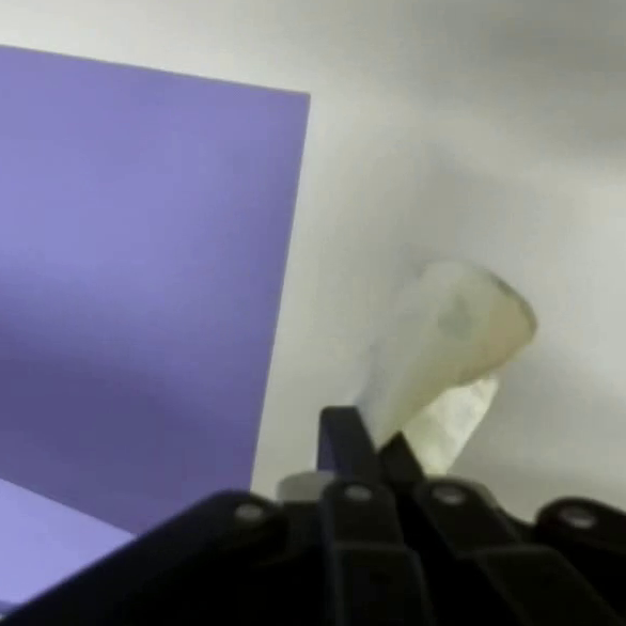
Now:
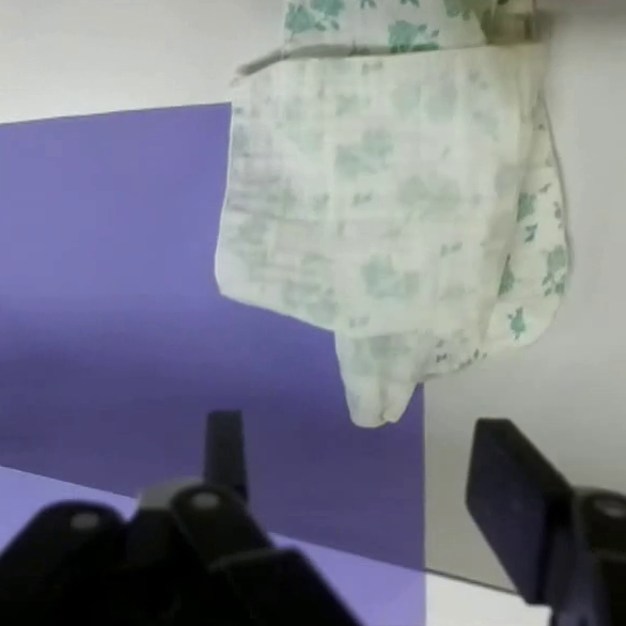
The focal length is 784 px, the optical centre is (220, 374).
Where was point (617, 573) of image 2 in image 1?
on the gripper
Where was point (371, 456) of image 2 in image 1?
[205, 451]
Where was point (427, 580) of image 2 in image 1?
hidden
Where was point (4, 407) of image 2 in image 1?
out of view
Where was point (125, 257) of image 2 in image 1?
out of view
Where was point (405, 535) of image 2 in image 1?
hidden
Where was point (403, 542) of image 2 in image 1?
hidden
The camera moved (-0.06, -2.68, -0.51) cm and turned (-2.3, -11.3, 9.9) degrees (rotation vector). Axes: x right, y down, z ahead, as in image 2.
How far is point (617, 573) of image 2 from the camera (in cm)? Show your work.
Same point in image 1: it moves with the camera, so can't triangulate
Depth ≈ 10.0 cm
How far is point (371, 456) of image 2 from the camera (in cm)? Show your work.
Same point in image 1: (205, 451)
Lens distortion: small
Without the rotation = (205, 451) rotated by (2.3, 11.3, -9.9) degrees = (371, 408)
Parallax in y = 408 − 456 = -48 px
Pixels from centre = 408 − 374 = 34 px
Depth = (focal length × move down − pixels from centre × move ahead) ÷ parallax = (784 × (-2.68) − 34 × (-0.51)) ÷ (-48) = (-2101.12 − (-17.34)) ÷ (-48) = -2083.78 ÷ (-48) = 43.4 cm
